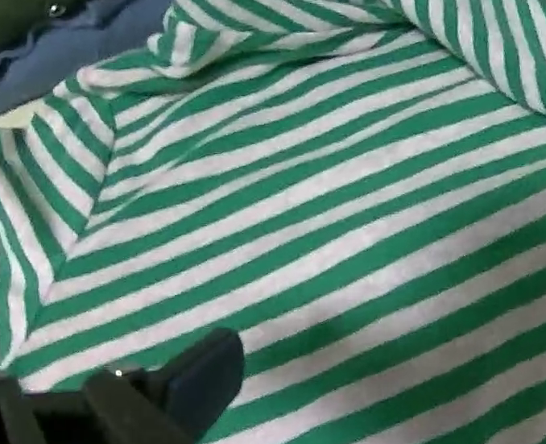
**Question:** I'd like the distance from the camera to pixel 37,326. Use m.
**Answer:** It's 0.244 meters away.

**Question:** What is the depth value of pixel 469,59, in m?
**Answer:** Pixel 469,59 sits about 0.249 meters away.

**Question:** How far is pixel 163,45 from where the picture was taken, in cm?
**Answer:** 29.8 centimeters.

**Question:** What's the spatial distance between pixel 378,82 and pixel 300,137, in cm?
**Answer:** 4.5 centimeters or so.

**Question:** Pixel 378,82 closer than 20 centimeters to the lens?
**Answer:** No.

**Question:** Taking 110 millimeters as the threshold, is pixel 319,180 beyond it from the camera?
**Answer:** Yes.

